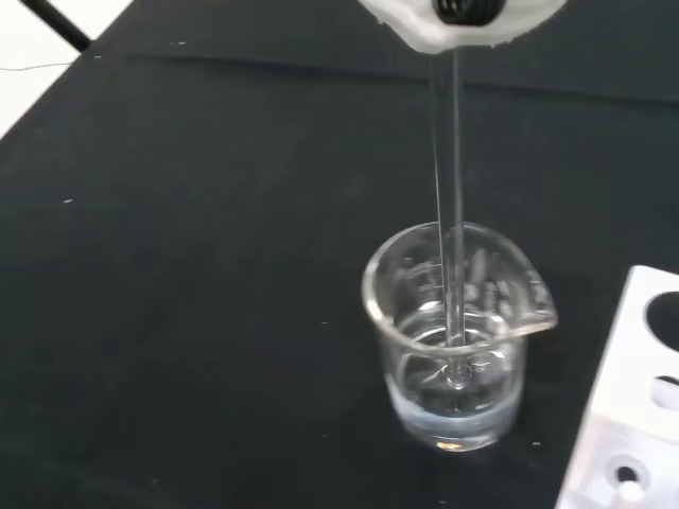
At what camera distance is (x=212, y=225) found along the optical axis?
0.446 metres

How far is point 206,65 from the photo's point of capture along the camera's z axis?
0.569m

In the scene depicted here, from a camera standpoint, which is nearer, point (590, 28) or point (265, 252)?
point (265, 252)

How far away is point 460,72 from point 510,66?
40 millimetres

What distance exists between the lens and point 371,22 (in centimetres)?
57.1

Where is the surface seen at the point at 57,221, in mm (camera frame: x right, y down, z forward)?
(-206, -25, 472)

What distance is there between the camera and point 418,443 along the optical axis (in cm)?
32.8

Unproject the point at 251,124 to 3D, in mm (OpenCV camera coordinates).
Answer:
(-71, -103, 508)

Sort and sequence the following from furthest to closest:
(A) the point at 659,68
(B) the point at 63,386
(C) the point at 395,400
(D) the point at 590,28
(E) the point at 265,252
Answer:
1. (D) the point at 590,28
2. (A) the point at 659,68
3. (E) the point at 265,252
4. (B) the point at 63,386
5. (C) the point at 395,400

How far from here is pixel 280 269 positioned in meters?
0.412

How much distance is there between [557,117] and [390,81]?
5.22 inches

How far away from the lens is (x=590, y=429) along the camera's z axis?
0.252m

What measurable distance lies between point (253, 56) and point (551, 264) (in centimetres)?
32.6

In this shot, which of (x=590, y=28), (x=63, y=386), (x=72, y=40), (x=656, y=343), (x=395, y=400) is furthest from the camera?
(x=72, y=40)

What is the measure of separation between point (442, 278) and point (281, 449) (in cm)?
12.3

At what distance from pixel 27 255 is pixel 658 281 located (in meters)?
0.396

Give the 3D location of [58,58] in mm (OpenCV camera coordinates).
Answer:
(-821, -571, 1896)

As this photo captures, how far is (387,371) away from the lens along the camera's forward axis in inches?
11.87

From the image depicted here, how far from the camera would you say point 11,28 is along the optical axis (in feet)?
6.722

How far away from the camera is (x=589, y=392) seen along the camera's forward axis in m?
0.331

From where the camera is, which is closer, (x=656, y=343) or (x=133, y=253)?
(x=656, y=343)

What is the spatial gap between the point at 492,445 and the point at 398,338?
0.337 feet
